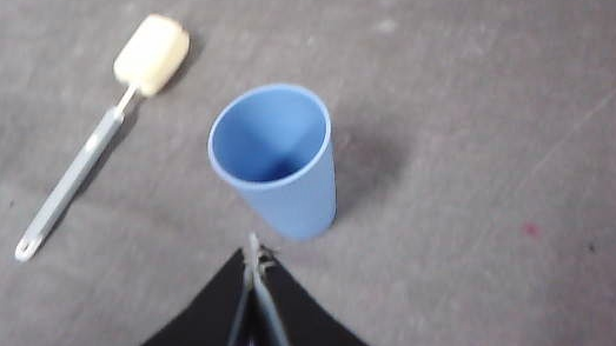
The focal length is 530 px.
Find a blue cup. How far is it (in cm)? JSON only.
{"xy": [269, 146], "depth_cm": 40.8}
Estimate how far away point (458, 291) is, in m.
0.363
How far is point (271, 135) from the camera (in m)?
0.401
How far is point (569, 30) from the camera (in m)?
0.452
